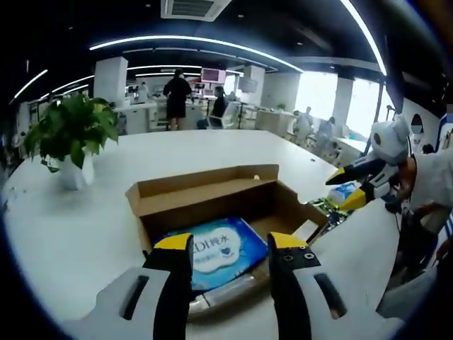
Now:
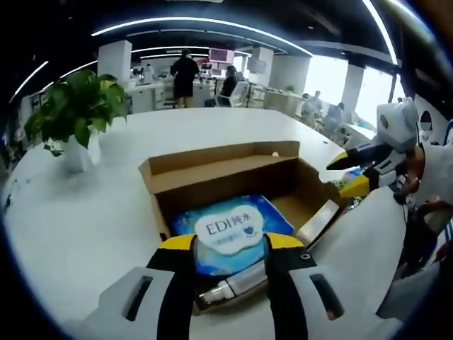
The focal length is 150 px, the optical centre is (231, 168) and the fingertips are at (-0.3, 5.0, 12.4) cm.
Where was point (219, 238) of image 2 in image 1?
[197, 257]
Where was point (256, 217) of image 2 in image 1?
[234, 238]
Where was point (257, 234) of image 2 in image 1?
[233, 255]
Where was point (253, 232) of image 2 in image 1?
[229, 253]
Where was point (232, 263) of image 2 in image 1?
[209, 279]
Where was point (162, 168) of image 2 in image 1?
[149, 192]
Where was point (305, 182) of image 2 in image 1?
[284, 204]
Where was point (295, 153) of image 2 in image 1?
[275, 176]
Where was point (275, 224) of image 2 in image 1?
[252, 245]
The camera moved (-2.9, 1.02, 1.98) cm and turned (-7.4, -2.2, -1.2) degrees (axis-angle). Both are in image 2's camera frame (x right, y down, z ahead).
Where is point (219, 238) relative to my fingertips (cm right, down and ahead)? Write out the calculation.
In image 1: (197, 257)
Lens distortion: too large to triangulate
Estimated depth ~ 19.2 cm
Right of the camera ~ -1.8 cm
Down from the camera ~ 9.8 cm
Offset = (right, down, depth) - fingertips = (-1.8, 9.8, 19.2) - (-0.3, 5.0, 12.4) = (-1.5, 4.8, 6.8) cm
Between the fingers? no
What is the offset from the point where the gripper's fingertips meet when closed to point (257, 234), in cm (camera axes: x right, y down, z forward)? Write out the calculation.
In image 1: (233, 255)
Lens distortion: too large to triangulate
Estimated depth ~ 20.8 cm
Right of the camera ~ 3.8 cm
Down from the camera ~ 10.0 cm
Offset = (right, down, depth) - fingertips = (3.8, 10.0, 20.8) - (-0.3, 5.0, 12.4) = (4.1, 5.0, 8.4) cm
Between the fingers? no
